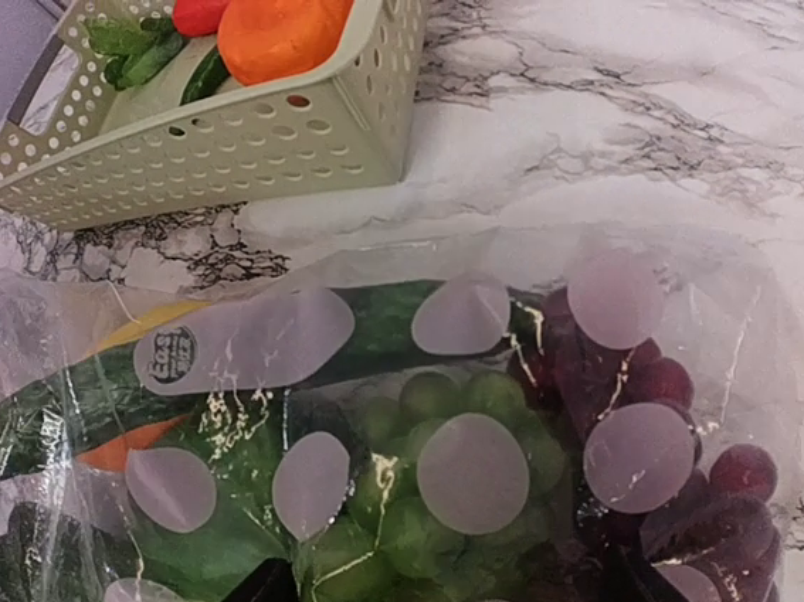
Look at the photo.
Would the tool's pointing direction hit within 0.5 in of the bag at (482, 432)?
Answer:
No
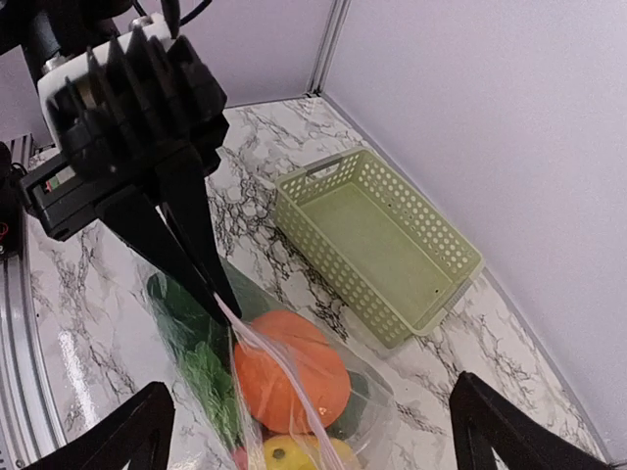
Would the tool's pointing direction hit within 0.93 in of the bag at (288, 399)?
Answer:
No
